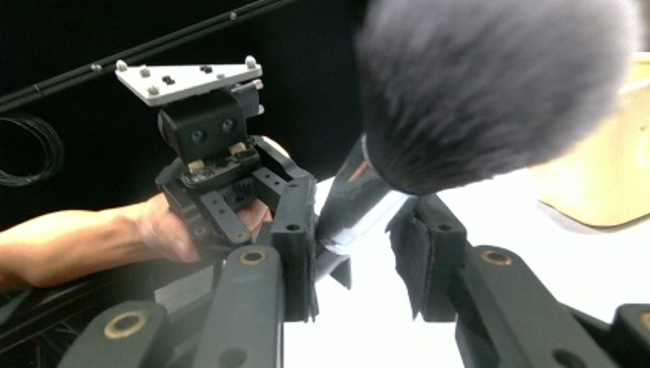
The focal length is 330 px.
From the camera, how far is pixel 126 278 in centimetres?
35.7

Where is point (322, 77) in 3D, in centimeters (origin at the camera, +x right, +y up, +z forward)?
(-0.3, 22.3, 70.3)

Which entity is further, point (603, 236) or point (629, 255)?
point (603, 236)

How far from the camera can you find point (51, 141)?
59.5 centimetres

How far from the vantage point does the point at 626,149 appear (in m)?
0.220

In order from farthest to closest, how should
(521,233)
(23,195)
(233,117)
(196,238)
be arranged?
(23,195) > (521,233) > (233,117) > (196,238)

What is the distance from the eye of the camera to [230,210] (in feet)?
0.585

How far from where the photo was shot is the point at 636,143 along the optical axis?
0.219 metres

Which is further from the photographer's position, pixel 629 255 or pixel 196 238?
pixel 629 255

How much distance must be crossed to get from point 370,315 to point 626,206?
0.203 metres

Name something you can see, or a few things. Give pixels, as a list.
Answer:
- silver ferrule [361, 207]

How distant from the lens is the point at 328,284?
1.017ft

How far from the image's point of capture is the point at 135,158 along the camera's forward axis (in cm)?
64.5

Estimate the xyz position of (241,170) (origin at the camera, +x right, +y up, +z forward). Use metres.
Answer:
(-0.051, 0.008, 0.205)

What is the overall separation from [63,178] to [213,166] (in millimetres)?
593

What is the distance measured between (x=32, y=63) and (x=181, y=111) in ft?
1.889

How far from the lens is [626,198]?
0.778 feet

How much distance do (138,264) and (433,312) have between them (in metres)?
0.364
